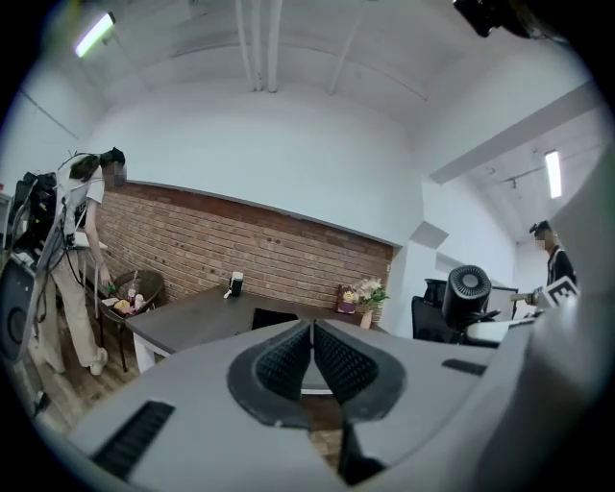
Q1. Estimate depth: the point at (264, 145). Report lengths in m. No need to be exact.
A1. 1.07

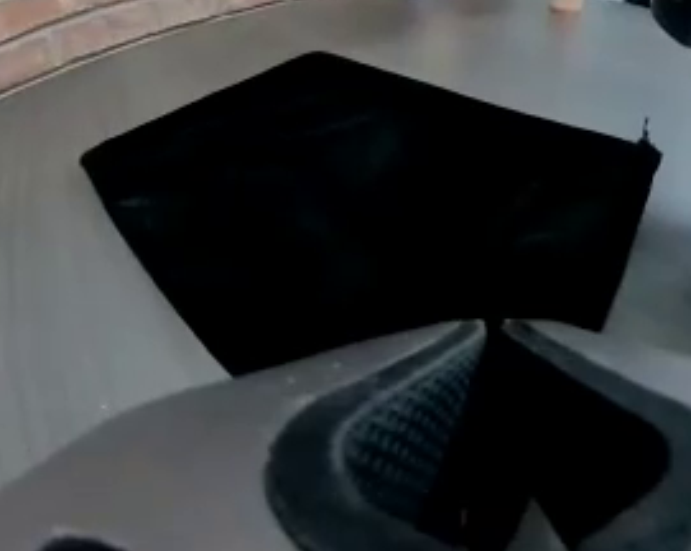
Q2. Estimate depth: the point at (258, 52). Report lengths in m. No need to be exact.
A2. 0.42

